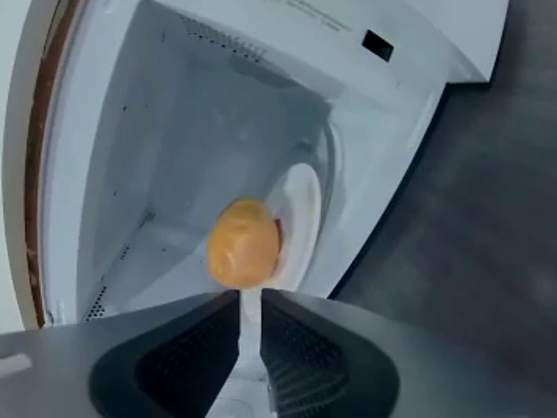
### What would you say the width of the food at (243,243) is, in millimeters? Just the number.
65

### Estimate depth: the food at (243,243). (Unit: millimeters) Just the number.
191

